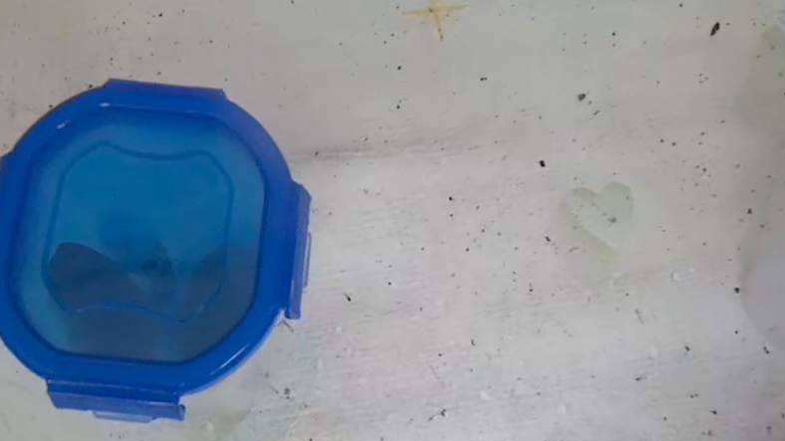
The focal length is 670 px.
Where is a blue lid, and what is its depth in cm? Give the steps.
Position in the image: (146, 222)
Opposite edges: (13, 352), (266, 133)
Size in pixels = √((266 − 13)² + (352 − 133)²) = 335 px
Physical size ≈ 8.4 cm
Distance from the camera = focal length × physical size / size in pixels = 670 × 8.4 / 335 = 16.8 cm
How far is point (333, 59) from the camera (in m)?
0.363
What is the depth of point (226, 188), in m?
0.183
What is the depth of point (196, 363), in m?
0.168
